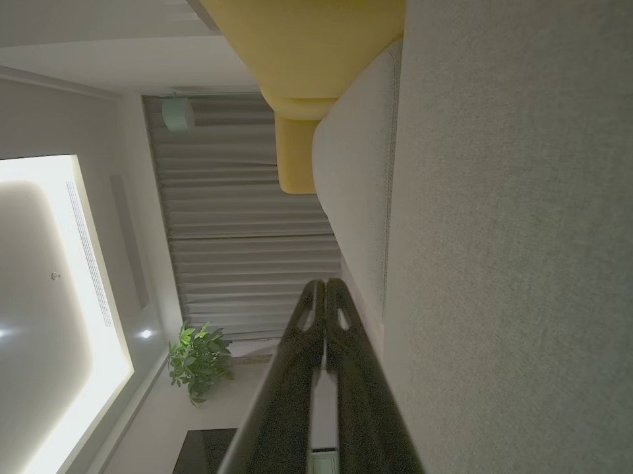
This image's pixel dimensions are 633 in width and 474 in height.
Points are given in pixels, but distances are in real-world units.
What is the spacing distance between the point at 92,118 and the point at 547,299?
381.0 cm

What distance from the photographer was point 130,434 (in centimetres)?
282.4

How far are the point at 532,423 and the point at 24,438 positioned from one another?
9.840 feet

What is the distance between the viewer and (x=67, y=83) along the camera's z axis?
8.421ft

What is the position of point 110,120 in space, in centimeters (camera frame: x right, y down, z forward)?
(-207.5, -117.0, 335.9)

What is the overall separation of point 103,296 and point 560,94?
3582 millimetres

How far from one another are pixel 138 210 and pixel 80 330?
57.45 inches

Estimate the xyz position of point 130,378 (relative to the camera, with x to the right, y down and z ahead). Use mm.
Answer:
(-1934, 1465, 3257)

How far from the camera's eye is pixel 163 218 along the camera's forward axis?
12.442 ft

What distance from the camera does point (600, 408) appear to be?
0.118m

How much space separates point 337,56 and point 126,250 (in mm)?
3510

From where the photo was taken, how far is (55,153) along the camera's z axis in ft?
8.432

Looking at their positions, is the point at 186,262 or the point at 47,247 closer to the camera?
the point at 47,247

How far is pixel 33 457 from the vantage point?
2086mm

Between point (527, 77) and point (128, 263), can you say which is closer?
point (527, 77)

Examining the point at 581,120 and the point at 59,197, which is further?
the point at 59,197

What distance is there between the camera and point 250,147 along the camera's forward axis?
3.662 meters

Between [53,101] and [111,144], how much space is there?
0.784m

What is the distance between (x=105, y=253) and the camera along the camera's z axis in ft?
10.275

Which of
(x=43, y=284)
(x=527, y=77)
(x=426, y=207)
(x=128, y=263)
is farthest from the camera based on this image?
(x=128, y=263)

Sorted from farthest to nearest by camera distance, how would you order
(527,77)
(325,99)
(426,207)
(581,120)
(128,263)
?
(128,263) > (325,99) > (426,207) > (527,77) > (581,120)

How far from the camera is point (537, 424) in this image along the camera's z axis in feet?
0.490

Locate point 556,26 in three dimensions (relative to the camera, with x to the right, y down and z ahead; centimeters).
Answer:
(10.4, -9.2, 14.1)
